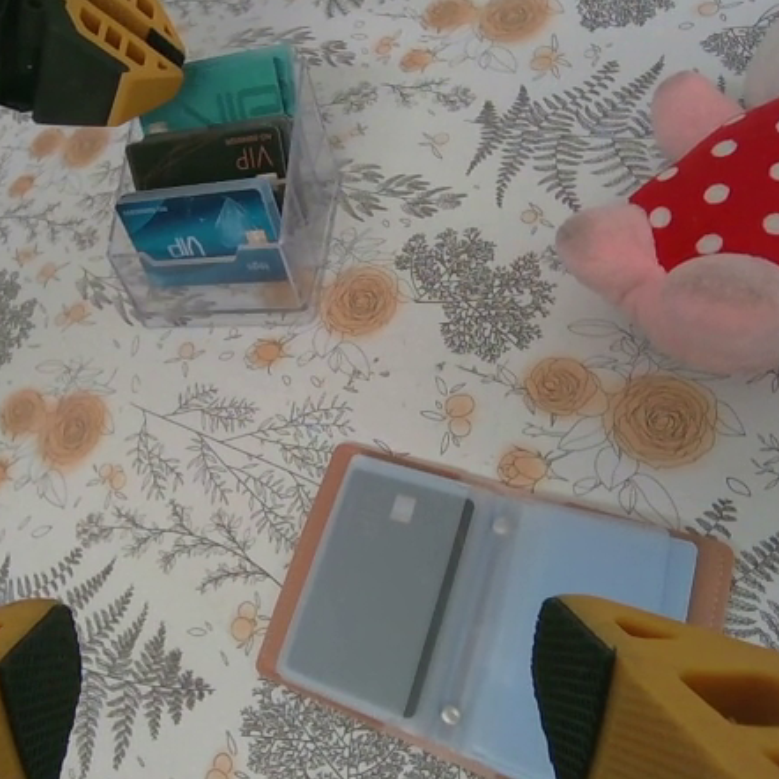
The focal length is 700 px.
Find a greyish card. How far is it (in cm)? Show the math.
Location: (393, 575)
Edges: (345, 695), (411, 472)
Size in the image = √((411 − 345)² + (695 − 472)²) = 233 px
Actual size ≈ 9.1 cm
Distance from the camera = focal length × actual size / size in the image = 700 × 9.1 / 233 = 27.3 cm
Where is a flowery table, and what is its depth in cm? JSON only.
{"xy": [180, 436], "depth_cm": 35.7}
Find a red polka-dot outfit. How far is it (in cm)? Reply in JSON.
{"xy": [760, 189], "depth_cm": 23.1}
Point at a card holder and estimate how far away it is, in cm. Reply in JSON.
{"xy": [559, 554], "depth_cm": 25.4}
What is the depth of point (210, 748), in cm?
28.5
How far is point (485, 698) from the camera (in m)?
0.25
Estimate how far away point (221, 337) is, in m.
0.37
